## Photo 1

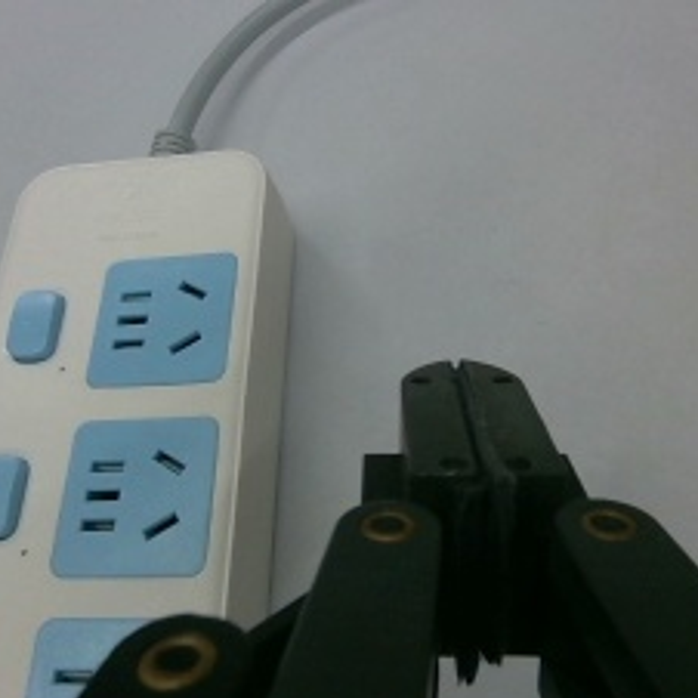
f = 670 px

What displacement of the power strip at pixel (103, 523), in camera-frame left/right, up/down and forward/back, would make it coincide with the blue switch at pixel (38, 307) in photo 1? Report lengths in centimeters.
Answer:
Left by 2.5 cm / up by 4.8 cm / forward by 2.0 cm
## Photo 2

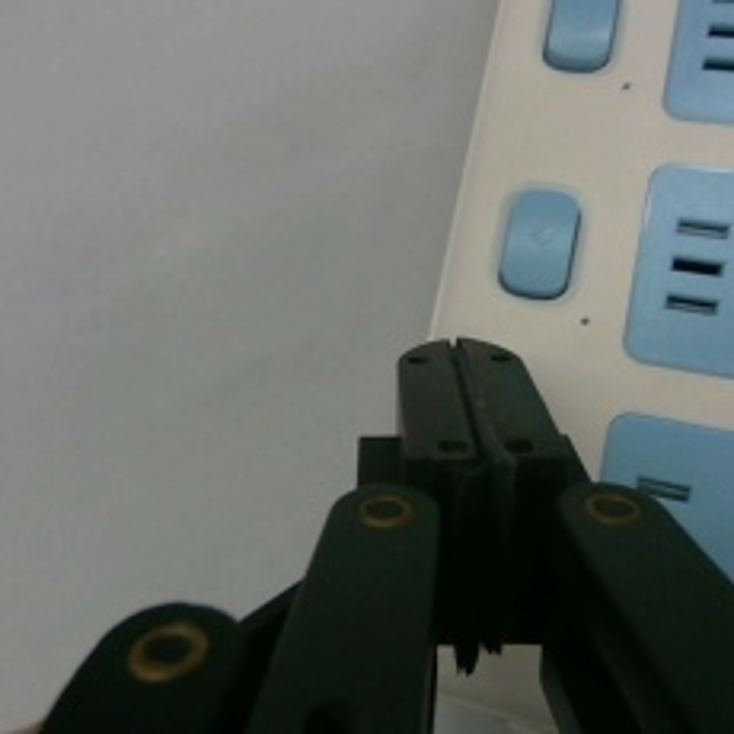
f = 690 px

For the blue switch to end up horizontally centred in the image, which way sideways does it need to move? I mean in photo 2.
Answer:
Left
